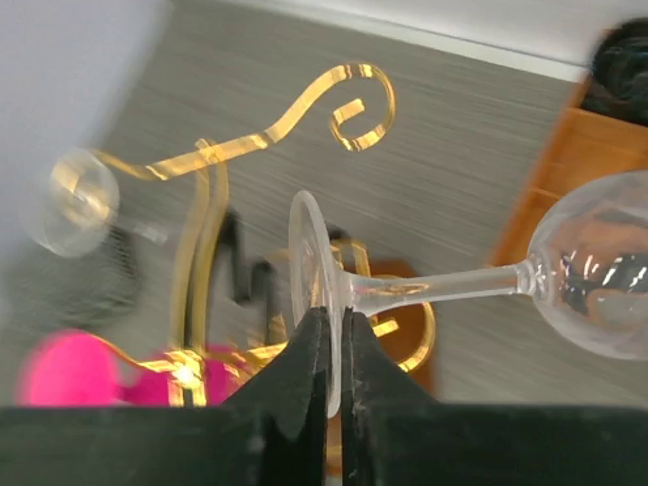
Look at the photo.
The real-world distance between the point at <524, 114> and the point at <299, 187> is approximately 269 mm.
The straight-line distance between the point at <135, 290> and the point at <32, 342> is 174 mm.
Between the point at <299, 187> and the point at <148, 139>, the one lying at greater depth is the point at <148, 139>.
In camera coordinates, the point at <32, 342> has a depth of 720 mm.
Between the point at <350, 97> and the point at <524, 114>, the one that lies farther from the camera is the point at <350, 97>.
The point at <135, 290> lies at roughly 693 mm from the camera.
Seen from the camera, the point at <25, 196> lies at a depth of 804 mm.
